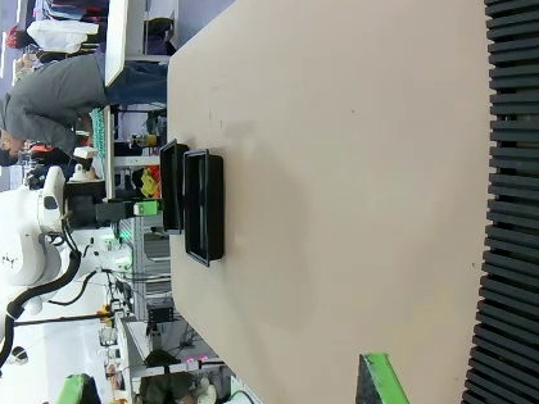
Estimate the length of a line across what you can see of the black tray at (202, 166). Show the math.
Physical size: about 19.0 cm
Edge pixels: (204, 150), (204, 263)
Apparent size = 263 - 150 = 113 px
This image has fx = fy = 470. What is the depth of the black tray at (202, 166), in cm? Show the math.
Distance from the camera = focal length * physical size / apparent size = 470 * 19.0 / 113 = 79.0 cm
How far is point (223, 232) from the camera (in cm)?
74.4
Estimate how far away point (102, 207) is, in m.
0.757
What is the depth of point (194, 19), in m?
4.071
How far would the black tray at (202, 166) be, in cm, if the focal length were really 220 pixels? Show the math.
Distance from the camera = focal length * physical size / apparent size = 220 * 19.0 / 113 = 37.0 cm
